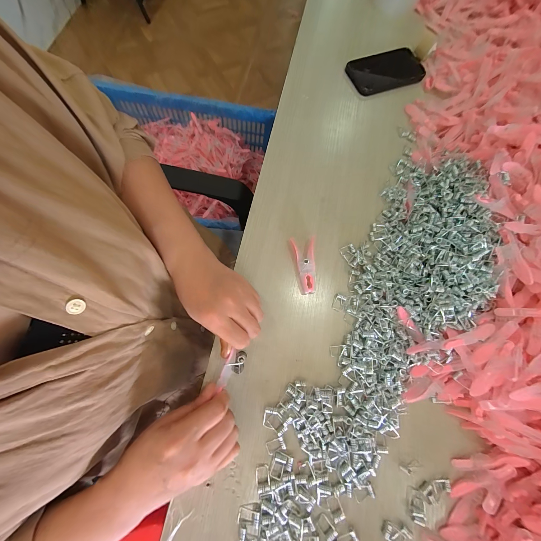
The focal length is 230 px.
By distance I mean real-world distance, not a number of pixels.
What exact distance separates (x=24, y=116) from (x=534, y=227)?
0.56m

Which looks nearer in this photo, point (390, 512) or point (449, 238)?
point (390, 512)

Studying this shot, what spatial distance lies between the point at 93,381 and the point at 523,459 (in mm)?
467

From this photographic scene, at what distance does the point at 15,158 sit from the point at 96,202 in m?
0.05

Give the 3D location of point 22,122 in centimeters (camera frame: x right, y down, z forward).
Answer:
(-16.7, -10.0, 15.3)

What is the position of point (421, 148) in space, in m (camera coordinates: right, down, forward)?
(0.265, -0.215, 0.400)

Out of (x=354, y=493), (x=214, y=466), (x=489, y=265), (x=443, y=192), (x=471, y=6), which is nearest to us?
(x=214, y=466)

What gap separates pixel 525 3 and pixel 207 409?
0.99 m

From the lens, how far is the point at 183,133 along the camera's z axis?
78.7 cm

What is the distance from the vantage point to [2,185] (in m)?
0.14

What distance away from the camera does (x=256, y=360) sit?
281 millimetres

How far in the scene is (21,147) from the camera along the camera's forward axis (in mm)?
148

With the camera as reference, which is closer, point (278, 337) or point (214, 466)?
point (214, 466)

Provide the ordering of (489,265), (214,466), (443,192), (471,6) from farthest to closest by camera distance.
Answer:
(471,6) > (443,192) > (489,265) > (214,466)

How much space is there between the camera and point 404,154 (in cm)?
39.4

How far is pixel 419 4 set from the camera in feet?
1.64

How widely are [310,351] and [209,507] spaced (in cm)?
19.4

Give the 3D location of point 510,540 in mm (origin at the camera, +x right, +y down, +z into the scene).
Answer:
(258, 290, 244)

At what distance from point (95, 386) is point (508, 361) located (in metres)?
0.43

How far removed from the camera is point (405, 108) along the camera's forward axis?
0.42 metres

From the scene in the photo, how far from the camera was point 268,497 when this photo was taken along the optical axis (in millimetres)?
245

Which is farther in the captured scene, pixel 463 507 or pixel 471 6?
pixel 471 6

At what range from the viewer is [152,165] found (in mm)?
287
